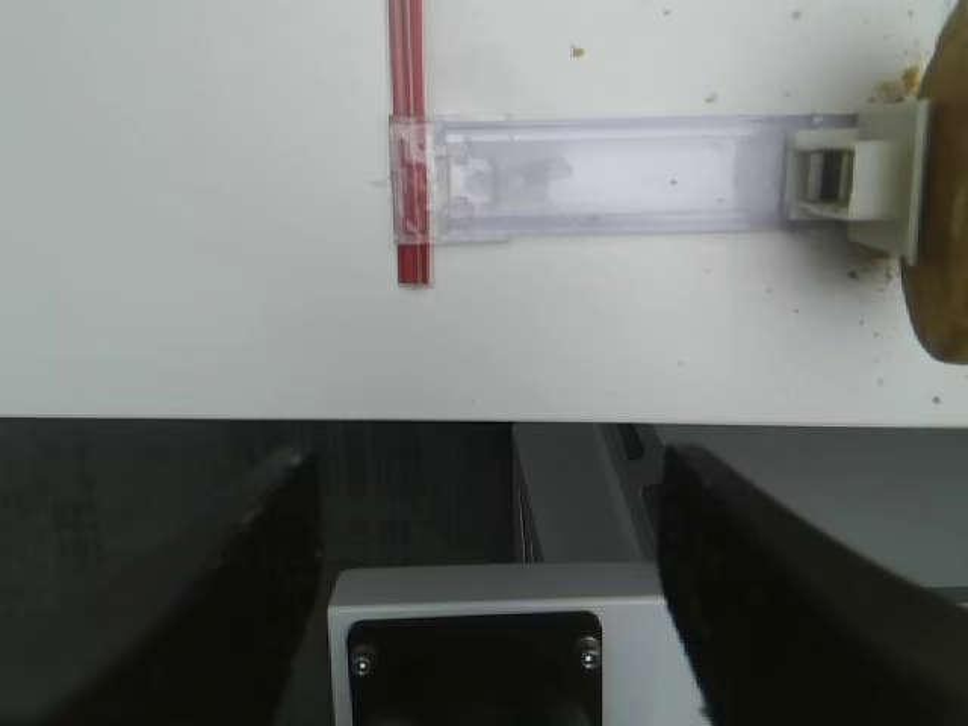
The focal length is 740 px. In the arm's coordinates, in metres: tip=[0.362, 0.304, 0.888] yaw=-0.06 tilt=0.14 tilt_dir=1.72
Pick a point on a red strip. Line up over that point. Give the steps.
Red strip: pixel (412, 109)
Spot straight below the gripper: (496, 320)
Offset right in the picture ≈ -0.026 m
Offset up in the picture ≈ 0.067 m
Picture right, in the arm's axes = (cos(yaw), sin(yaw)) = (cos(-0.06), sin(-0.06)) = (0.998, -0.060)
Picture up, in the arm's axes = (-sin(yaw), cos(yaw)) = (0.060, 0.998)
Move = offset right · picture right + offset up · picture up = -0.026 · (0.998, -0.060) + 0.067 · (0.060, 0.998) = (-0.022, 0.068) m
New position = tip + move = (0.362, 0.304) + (-0.022, 0.068) = (0.340, 0.372) m
Length of the move = √((-0.022)² + 0.068²) = 0.071 m
Lined up before moving (within 0.02 m)? 0.071 ≥ 0.02, so no
